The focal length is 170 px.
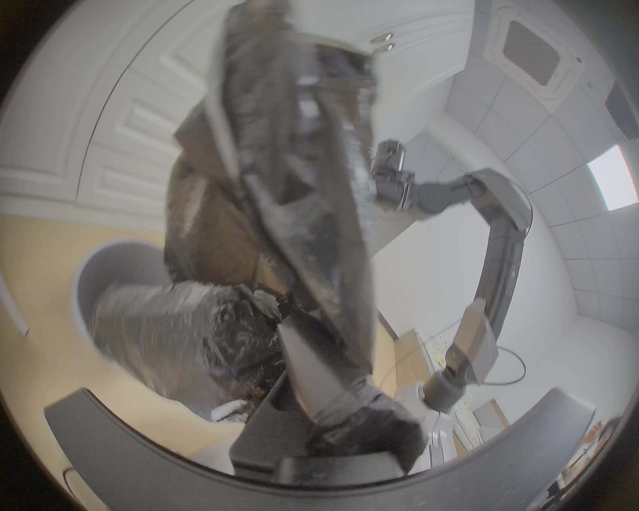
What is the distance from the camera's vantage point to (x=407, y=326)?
2009 millimetres

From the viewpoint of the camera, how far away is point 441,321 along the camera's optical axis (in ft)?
5.952

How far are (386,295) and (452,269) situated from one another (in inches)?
35.21

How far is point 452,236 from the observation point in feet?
5.722

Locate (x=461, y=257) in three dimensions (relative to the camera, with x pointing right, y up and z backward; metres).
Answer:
(1.720, -0.012, -1.722)

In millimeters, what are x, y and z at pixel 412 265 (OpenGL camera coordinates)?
(1170, -108, -1998)

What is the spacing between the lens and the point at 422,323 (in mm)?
1923

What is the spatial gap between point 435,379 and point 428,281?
1990 millimetres

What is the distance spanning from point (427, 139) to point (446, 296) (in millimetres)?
2101

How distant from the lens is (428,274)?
1.914 m

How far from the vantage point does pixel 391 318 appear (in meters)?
2.103

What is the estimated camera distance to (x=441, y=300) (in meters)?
1.827

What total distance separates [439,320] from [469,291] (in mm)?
510

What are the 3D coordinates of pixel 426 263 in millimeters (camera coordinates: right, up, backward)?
(1329, -91, -1923)

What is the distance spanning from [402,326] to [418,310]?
0.987ft

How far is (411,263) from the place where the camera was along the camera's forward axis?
2007 mm

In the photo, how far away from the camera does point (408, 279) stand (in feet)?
6.616
